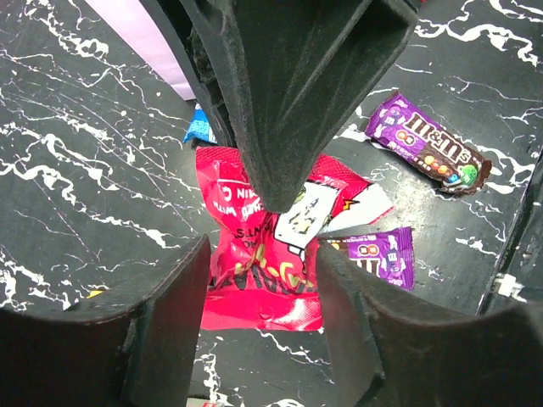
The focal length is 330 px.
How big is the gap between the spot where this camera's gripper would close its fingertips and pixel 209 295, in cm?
3.2

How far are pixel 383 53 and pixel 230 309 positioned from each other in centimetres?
11.9

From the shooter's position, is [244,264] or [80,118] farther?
[80,118]

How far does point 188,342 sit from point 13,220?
40.7 centimetres

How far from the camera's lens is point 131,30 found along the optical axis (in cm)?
23.9

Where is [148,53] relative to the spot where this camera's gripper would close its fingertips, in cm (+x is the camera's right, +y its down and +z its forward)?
(-9.6, -14.7, 12.8)

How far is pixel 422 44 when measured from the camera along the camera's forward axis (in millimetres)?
359

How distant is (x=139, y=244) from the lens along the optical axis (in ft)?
1.255

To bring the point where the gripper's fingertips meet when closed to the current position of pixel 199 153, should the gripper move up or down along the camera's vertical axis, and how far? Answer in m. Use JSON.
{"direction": "up", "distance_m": 0.039}

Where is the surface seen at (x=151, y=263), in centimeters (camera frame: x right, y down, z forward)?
(-13.0, 6.6, 37.9)

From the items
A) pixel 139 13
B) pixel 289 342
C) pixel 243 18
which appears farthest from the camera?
pixel 289 342

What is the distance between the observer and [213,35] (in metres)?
0.078

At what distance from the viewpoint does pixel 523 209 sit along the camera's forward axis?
1.096 feet

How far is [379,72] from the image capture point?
105 millimetres

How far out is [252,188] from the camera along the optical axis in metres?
0.122

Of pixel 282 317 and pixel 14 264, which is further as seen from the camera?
pixel 14 264

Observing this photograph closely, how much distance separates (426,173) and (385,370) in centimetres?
31.0

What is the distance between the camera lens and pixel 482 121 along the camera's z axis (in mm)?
344

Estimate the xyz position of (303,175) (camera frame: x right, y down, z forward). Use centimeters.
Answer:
(1.4, -1.1, 12.1)

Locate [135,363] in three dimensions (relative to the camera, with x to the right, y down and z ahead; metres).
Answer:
(-0.027, 0.033, 0.069)

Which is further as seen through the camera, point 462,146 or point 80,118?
point 80,118

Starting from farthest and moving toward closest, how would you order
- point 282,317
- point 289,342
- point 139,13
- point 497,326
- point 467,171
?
point 289,342 → point 467,171 → point 139,13 → point 282,317 → point 497,326

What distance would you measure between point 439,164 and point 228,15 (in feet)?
1.007

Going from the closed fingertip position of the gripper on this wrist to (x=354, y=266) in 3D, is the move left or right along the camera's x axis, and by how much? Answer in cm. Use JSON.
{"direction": "right", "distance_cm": 3.1}

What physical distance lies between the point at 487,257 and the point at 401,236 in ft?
0.296

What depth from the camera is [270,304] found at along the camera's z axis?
0.151 metres
